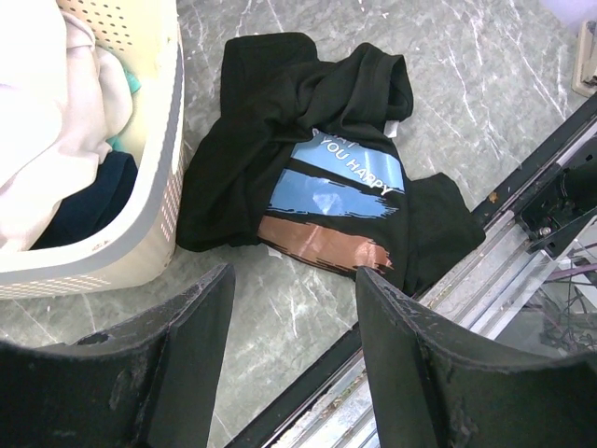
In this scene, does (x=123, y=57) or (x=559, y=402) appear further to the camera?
(x=123, y=57)

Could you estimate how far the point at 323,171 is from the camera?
385 mm

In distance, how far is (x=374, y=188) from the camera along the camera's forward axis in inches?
15.05

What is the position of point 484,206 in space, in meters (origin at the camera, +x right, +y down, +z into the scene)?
(0.236, -0.025, 0.458)

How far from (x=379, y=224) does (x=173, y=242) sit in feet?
0.662

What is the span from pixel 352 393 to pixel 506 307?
210 millimetres

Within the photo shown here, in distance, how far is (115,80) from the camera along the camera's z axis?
0.361 metres

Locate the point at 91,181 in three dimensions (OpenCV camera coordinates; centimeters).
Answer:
(-15.1, -3.3, 26.5)

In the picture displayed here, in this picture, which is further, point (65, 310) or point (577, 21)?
point (577, 21)

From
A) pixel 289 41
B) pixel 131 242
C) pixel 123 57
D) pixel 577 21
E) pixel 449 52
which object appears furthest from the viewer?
pixel 577 21

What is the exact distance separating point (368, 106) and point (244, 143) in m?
0.129

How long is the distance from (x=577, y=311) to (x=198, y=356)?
114.3cm

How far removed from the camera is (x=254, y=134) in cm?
35.1

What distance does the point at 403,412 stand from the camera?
0.287 feet

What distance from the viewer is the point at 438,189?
0.426 m

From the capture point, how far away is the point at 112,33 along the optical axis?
350 millimetres

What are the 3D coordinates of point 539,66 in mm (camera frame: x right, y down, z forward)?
(364, -240, 543)

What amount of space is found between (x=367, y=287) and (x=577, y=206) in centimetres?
46.5

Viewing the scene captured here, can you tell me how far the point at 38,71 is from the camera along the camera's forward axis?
0.861 feet

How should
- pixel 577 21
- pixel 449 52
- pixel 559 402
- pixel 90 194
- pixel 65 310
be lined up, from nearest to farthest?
pixel 559 402 → pixel 90 194 → pixel 65 310 → pixel 449 52 → pixel 577 21

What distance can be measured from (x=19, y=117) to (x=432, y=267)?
15.09 inches

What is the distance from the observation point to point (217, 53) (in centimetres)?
44.7

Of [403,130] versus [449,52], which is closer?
[403,130]
